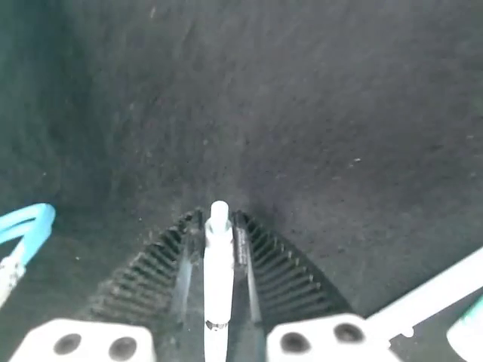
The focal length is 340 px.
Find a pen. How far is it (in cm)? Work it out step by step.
Location: (219, 257)
Endpoints: (204, 281), (233, 281)
Apparent size = 233 − 204 = 29 px
True size ≈ 1.1 cm
Distance = focal length × true size ÷ apparent size = 340 × 1.1 ÷ 29 = 12.9 cm
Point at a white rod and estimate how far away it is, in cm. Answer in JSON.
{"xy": [434, 296], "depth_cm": 16.4}
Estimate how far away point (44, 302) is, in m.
0.18
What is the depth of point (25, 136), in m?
0.14
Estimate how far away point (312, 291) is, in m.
0.09
